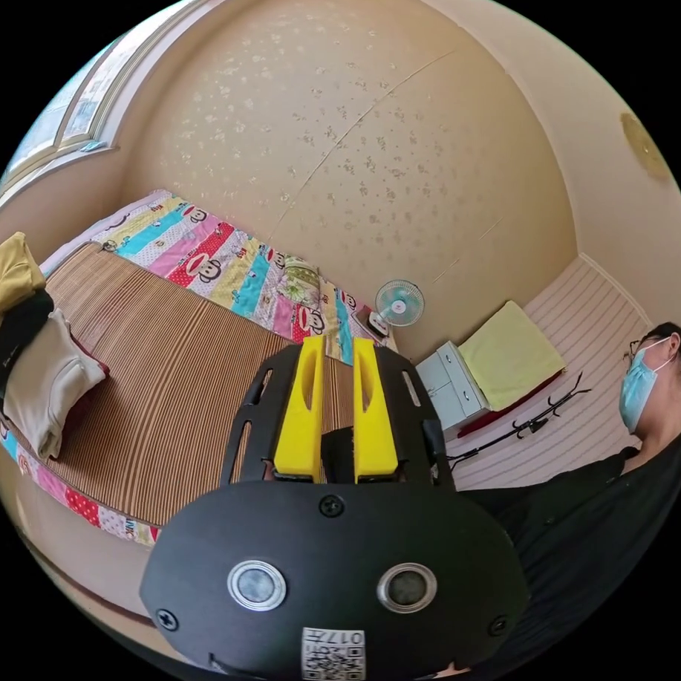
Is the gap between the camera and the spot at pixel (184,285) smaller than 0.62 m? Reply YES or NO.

NO

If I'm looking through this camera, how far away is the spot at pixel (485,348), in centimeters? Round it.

Its depth is about 223 cm.

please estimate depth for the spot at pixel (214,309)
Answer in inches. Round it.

Estimated at 35 in.

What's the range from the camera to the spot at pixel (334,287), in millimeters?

Estimated at 1873 mm.

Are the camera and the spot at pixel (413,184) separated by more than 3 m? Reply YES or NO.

NO

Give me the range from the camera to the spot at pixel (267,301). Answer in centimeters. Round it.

119 cm from the camera.

